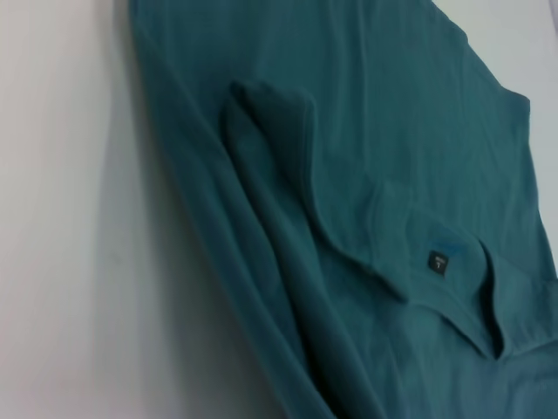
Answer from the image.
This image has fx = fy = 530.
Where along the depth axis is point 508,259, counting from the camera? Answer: 48 centimetres
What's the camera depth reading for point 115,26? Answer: 22 centimetres
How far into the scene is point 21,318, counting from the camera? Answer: 17 centimetres
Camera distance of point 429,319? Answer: 34 centimetres
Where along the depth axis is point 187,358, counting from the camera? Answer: 21 centimetres
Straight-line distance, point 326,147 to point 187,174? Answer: 11 centimetres
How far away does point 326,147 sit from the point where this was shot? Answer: 31 centimetres
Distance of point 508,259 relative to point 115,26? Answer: 39 centimetres
